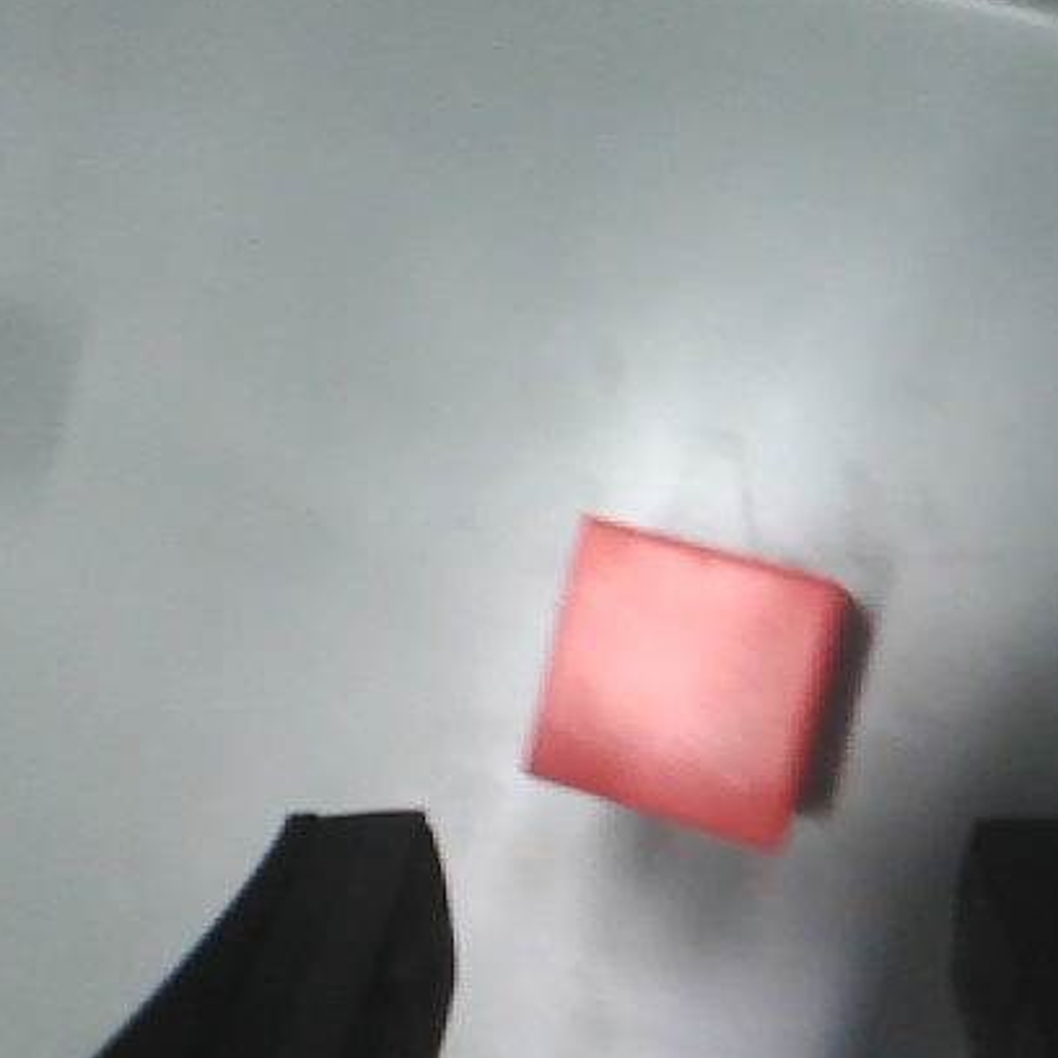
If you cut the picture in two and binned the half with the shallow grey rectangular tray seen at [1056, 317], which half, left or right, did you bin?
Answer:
Right.
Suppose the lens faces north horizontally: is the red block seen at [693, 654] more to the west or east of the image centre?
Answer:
East.
